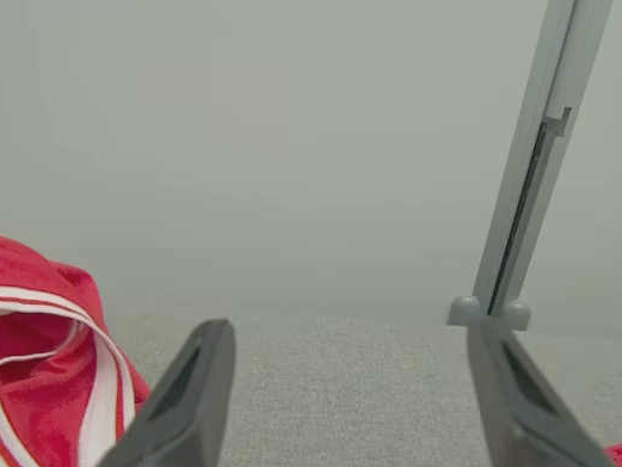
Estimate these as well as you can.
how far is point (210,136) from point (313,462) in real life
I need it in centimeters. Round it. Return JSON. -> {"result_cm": 48}
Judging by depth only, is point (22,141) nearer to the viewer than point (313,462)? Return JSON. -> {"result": false}
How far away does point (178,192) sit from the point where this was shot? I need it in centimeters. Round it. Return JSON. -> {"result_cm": 71}
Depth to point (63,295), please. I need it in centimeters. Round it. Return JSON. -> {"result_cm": 25}
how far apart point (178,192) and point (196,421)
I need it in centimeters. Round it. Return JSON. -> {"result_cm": 65}
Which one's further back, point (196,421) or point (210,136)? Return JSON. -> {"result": "point (210,136)"}
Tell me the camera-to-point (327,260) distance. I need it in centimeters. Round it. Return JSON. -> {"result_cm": 75}
